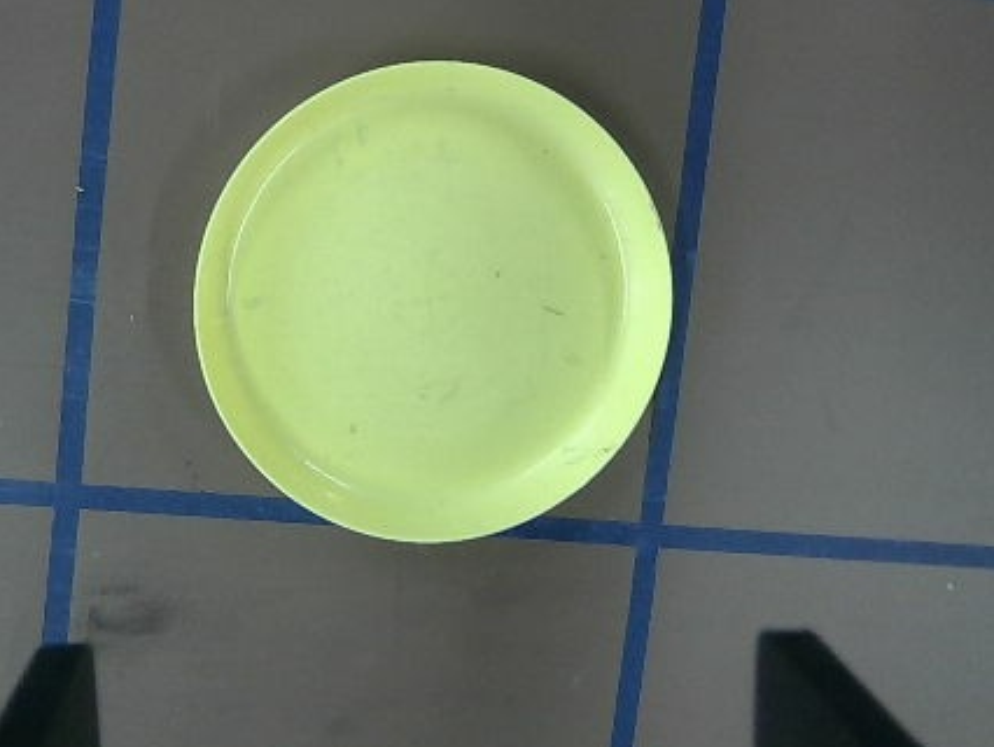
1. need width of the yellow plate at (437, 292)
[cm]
18.5
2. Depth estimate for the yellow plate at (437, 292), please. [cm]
42.7
